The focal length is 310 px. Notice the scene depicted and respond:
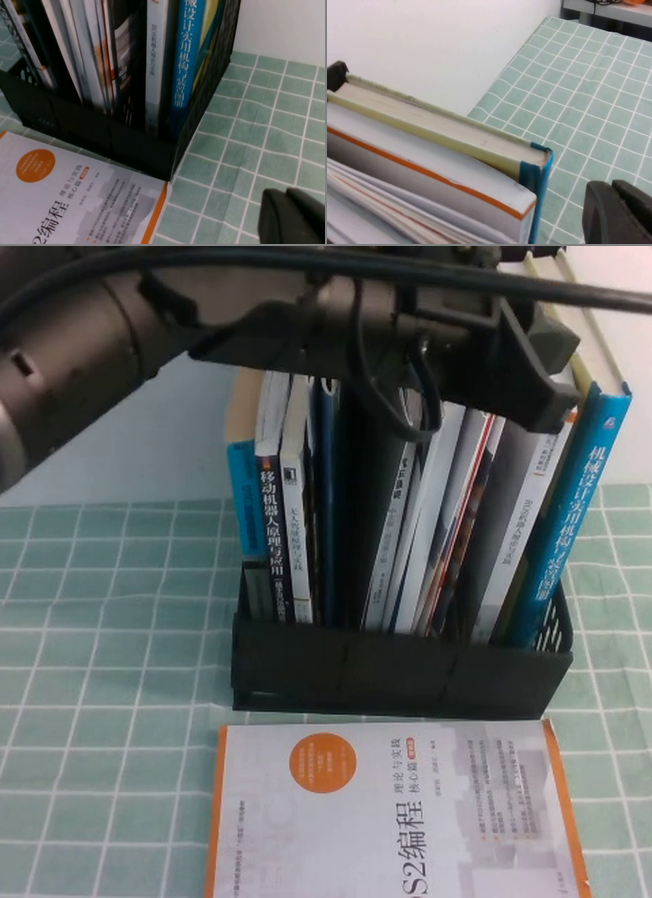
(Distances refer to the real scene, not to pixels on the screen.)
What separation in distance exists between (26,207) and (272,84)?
0.396 m

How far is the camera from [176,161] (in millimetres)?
386

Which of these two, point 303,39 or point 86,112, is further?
point 303,39

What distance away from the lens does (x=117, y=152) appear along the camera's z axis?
38.8cm

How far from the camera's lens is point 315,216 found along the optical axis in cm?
9.0

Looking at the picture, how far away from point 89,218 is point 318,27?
1.379ft

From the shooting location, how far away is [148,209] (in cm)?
36.5

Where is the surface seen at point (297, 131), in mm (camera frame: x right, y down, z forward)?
(196, 8, 435)

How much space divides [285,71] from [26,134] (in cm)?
41.6

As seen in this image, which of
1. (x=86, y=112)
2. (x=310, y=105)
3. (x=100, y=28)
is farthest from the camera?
(x=310, y=105)

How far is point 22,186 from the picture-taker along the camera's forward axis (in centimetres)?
38.8

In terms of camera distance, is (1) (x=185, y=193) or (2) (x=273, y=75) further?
(2) (x=273, y=75)

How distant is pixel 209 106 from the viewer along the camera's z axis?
1.544 feet

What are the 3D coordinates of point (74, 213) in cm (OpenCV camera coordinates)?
(-9.9, 10.3, 36.3)

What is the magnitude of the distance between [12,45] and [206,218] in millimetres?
480

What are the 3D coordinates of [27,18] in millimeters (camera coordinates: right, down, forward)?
(-129, -106, 305)

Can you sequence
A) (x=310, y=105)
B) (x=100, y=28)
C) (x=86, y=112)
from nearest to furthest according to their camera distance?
(x=100, y=28) < (x=86, y=112) < (x=310, y=105)

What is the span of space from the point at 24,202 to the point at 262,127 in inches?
13.03

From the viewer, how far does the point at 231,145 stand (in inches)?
16.75

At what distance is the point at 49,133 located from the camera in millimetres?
441

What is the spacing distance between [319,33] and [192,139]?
25.3 centimetres

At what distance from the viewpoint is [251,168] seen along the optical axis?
15.87 inches
